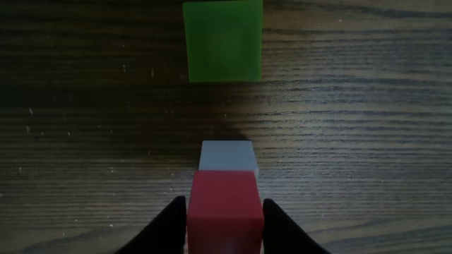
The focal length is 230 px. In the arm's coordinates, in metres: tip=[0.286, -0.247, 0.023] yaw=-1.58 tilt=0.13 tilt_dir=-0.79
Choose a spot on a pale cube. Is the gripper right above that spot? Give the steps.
Pale cube: pixel (227, 155)
Spot straight below the gripper: (220, 169)
Gap right in the picture ~ 0.004 m
Gap up in the picture ~ 0.017 m
Picture right, in the arm's axes = (cos(yaw), sin(yaw)) = (cos(-1.58), sin(-1.58)) = (-0.009, -1.000)
Picture up, in the arm's axes = (-sin(yaw), cos(yaw)) = (1.000, -0.009)
Move = gap right * picture right + gap up * picture up = 0.004 * (-0.009, -1.000) + 0.017 * (1.000, -0.009) = (0.017, -0.004) m
Target = tip + move = (0.286, -0.247) + (0.017, -0.004) = (0.303, -0.251) m
Length of the move = sqrt(0.017**2 + (-0.004)**2) = 0.017 m
Lined up (within 0.02 m)? 0.017 < 0.02, so yes
